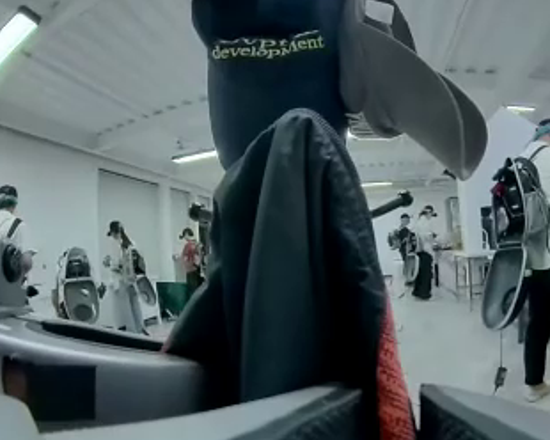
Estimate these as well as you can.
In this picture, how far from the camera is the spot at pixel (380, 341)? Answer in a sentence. That's 8.6 centimetres.
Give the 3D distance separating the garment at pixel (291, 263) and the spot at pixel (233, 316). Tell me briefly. Around 3.4 centimetres, point to point.
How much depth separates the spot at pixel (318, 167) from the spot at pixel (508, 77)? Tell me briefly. Just about 202.5 centimetres.
